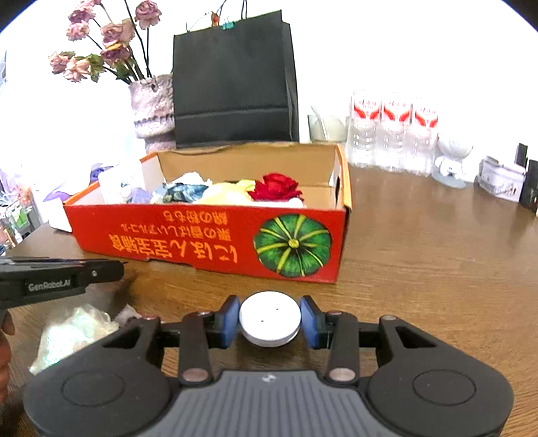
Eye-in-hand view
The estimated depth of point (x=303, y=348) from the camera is 15.3 centimetres.
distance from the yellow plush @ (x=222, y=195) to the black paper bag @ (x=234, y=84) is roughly 31.4 centimetres
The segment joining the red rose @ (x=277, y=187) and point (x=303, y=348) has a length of 16.3 centimetres.
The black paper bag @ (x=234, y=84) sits 40.1 centimetres from the camera.
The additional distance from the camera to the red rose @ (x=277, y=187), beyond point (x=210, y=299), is 5.9 centimetres.
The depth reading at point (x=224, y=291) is 20.3 centimetres.
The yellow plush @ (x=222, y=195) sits 22.2 centimetres from the camera.
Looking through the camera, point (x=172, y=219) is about 19.6 centimetres away.
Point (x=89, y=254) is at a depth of 26.2 centimetres.
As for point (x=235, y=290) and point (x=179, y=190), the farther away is point (x=179, y=190).
